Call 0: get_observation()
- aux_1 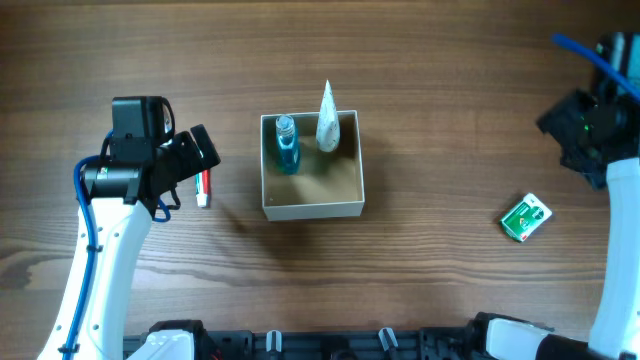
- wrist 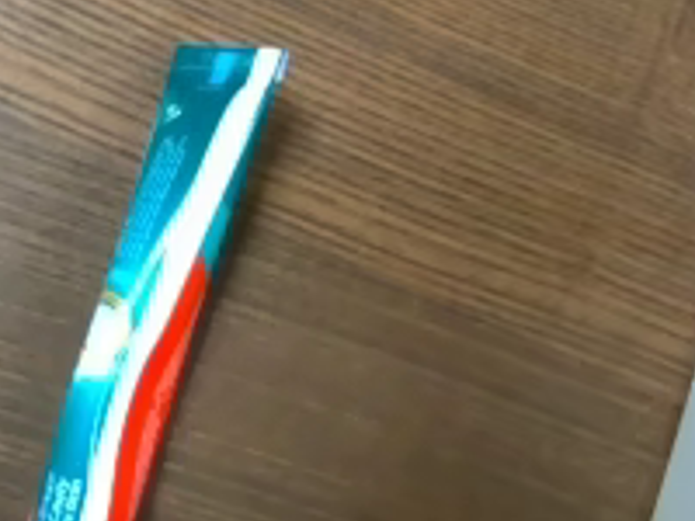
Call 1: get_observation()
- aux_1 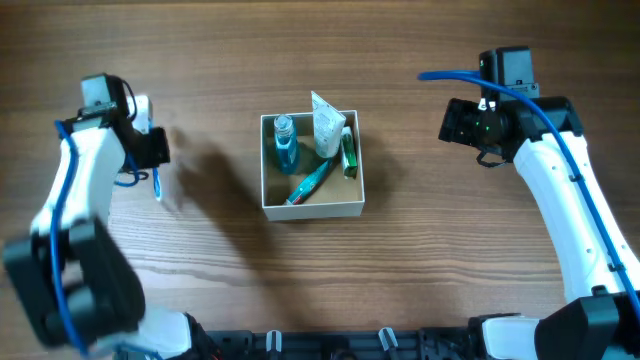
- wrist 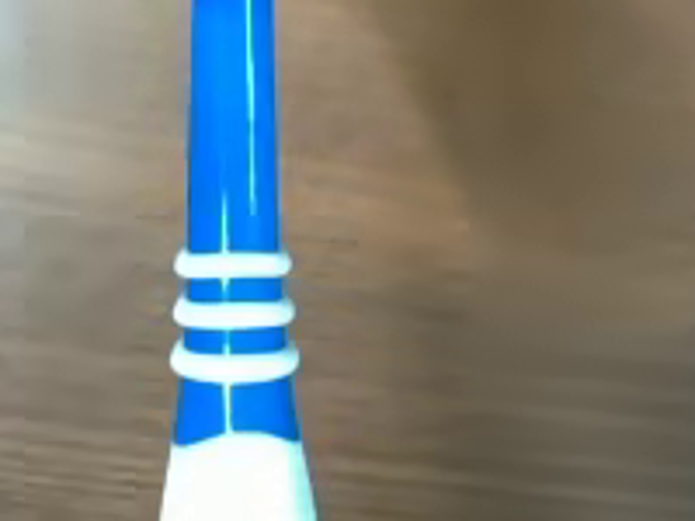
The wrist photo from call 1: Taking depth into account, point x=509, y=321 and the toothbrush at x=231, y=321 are 8.5 cm apart.
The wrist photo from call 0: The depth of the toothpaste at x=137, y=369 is 23.3 cm.
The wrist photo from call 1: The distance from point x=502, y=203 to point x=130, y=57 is 5.6 cm.
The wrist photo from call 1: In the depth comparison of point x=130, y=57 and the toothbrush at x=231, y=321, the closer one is the toothbrush at x=231, y=321.
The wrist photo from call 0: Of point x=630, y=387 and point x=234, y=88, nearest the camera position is point x=234, y=88.
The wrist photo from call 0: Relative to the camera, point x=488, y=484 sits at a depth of 27.2 cm.
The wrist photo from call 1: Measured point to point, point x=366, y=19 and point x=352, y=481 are 6.6 cm apart.
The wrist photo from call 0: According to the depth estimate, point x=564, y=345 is 28.0 cm from the camera.
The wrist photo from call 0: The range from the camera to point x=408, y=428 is 26.8 cm.
